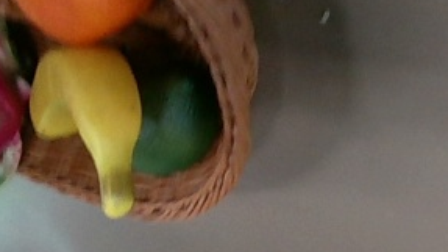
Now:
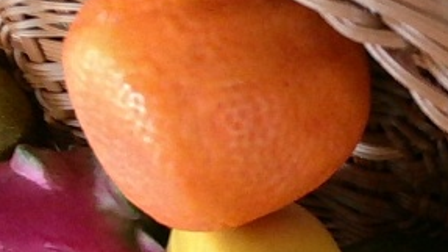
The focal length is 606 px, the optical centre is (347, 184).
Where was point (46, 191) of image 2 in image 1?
out of view
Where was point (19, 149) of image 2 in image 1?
out of view
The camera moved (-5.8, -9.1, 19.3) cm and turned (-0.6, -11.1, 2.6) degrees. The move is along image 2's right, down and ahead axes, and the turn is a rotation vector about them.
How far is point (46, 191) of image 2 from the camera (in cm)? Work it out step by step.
Match in image 1: out of view, so can't triangulate
Depth by eye ≈ 23.8 cm
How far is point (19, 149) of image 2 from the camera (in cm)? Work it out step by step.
Match in image 1: out of view, so can't triangulate
Depth by eye ≈ 24.3 cm
